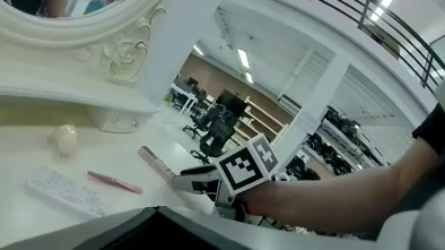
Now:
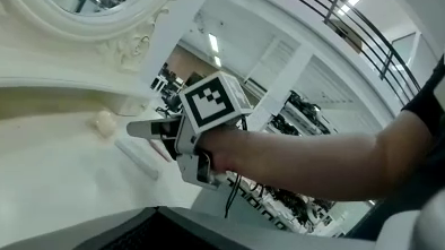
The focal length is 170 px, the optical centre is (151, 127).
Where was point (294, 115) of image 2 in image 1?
[332, 134]
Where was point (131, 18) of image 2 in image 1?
[114, 19]
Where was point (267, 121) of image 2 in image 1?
[302, 141]
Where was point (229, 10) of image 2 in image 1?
[257, 23]
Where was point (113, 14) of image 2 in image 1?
[93, 16]
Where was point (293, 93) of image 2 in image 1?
[330, 109]
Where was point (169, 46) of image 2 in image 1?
[181, 56]
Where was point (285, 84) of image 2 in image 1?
[321, 99]
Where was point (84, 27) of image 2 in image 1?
[54, 31]
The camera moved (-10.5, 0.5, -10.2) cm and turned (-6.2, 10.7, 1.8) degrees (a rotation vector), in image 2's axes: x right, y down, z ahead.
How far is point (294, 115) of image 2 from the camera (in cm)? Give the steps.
Match in image 1: (332, 134)
Lens distortion: too large to triangulate
Estimated depth ~ 211.4 cm
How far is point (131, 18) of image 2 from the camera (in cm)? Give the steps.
Match in image 1: (114, 19)
Lens distortion: too large to triangulate
Estimated depth ~ 41.0 cm
